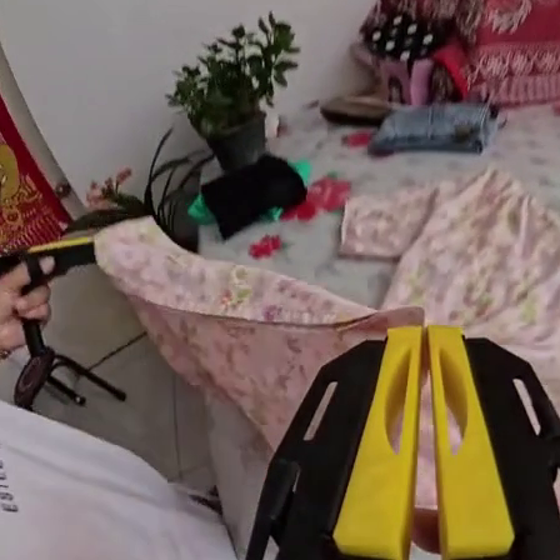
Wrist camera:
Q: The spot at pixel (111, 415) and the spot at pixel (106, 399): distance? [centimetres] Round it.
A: 15 cm.
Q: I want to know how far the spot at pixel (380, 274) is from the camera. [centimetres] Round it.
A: 62 cm.
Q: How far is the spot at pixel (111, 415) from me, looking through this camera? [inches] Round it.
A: 78 in.
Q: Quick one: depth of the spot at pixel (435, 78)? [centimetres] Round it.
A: 107 cm.
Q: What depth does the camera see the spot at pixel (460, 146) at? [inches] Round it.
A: 34 in.
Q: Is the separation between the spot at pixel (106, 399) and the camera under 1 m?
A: No.
